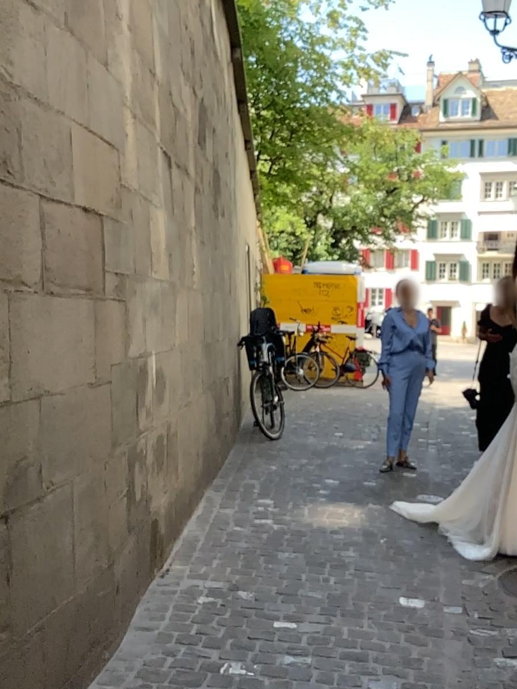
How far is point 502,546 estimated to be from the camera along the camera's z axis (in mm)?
4790

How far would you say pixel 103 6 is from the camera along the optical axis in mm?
3515

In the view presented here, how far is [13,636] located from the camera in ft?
8.37

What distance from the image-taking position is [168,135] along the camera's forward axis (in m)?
4.77

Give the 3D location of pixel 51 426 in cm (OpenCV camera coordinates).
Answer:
(-63, 25, 287)

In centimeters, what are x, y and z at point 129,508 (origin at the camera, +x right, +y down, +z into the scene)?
(-52, 67, 380)

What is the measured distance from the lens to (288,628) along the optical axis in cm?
363

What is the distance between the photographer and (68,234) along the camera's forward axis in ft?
10.0

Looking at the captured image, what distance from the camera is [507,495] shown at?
481 cm

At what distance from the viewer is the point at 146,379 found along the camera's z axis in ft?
13.5

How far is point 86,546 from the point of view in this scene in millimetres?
3172

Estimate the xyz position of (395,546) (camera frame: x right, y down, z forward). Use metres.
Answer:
(0.74, 1.09, 4.92)
